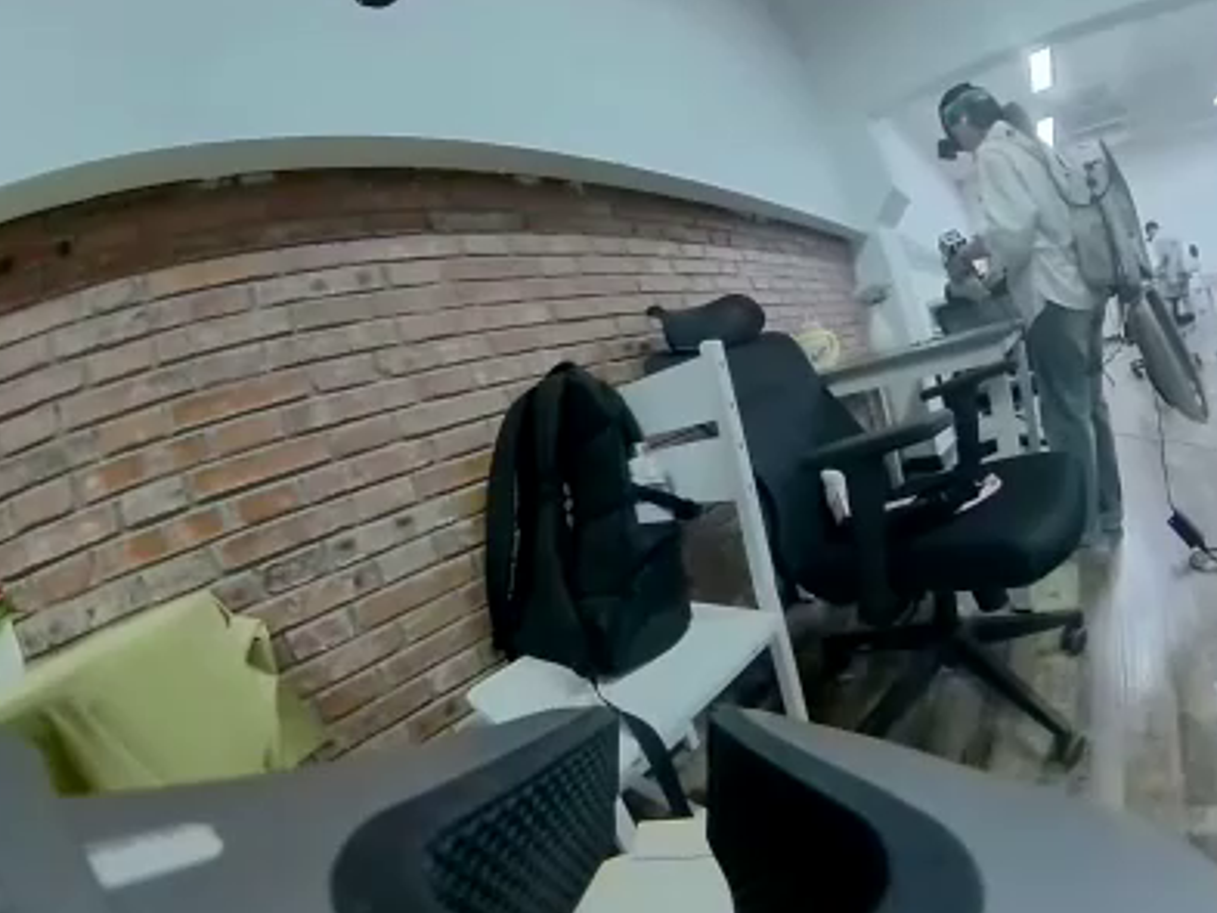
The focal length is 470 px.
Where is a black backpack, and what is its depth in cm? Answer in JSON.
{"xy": [589, 586], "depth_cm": 69.2}
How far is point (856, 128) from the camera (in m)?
2.063
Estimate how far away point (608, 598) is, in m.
0.671
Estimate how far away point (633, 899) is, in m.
0.317
